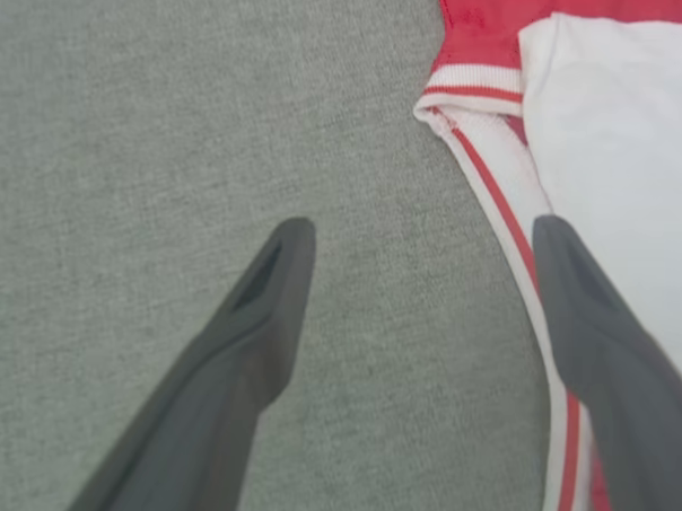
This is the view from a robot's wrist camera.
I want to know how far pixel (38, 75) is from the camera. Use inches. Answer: The estimated depth of pixel (38, 75) from the camera is 8.4 in.
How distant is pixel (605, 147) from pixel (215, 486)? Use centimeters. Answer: Pixel (215, 486) and pixel (605, 147) sit about 14.3 cm from each other.
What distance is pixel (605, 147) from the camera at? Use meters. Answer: The distance between the lens and pixel (605, 147) is 0.159 m.
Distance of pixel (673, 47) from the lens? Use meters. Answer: Pixel (673, 47) lies at roughly 0.161 m from the camera.
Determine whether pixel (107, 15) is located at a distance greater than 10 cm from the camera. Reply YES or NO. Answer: YES
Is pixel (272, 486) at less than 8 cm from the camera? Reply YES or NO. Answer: NO
